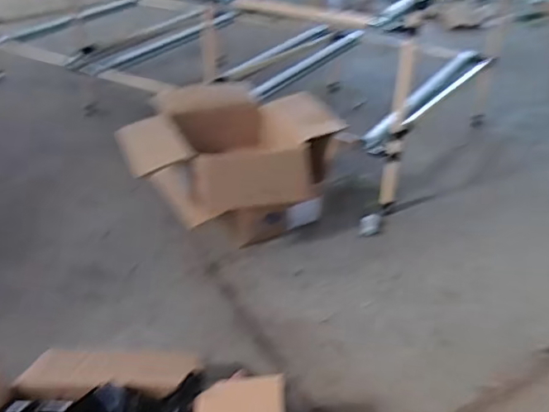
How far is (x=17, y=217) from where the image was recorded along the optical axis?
54.59 inches

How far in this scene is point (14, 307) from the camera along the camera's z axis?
1184 mm

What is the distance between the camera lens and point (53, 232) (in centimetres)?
138.0

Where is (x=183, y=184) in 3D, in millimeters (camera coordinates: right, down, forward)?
(-234, -56, 1361)

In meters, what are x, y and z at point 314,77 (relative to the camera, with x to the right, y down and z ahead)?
(0.167, -0.534, 2.208)

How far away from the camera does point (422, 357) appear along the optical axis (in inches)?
42.09

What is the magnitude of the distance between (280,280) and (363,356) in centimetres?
28.7

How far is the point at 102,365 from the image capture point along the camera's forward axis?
0.955 m

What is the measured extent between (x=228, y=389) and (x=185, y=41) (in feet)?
6.106

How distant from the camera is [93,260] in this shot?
52.50 inches

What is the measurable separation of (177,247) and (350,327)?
1.678 ft

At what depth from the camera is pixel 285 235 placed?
1.444 metres

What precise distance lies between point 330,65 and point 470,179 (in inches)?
31.93

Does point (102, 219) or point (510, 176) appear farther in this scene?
point (510, 176)

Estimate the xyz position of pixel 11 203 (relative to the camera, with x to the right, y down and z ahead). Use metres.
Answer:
(-0.704, -0.006, 1.425)

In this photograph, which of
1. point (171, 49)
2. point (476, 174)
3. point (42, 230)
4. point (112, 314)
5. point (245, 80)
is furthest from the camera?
point (171, 49)

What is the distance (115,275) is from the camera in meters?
1.295

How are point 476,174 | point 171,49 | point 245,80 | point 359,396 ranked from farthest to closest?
point 171,49, point 245,80, point 476,174, point 359,396

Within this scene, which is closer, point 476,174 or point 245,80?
point 476,174

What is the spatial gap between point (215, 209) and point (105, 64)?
1.059 metres

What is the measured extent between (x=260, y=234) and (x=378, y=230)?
32.5 cm

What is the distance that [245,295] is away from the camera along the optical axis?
1.243 metres

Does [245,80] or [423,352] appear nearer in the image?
[423,352]
